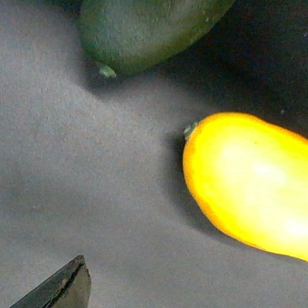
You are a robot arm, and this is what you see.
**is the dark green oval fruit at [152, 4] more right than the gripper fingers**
Nope.

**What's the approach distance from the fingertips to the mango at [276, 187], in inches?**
2.7 in.

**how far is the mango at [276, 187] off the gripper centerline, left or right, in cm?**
2.5 cm to the right.

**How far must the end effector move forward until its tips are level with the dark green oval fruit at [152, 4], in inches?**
3.2 in.

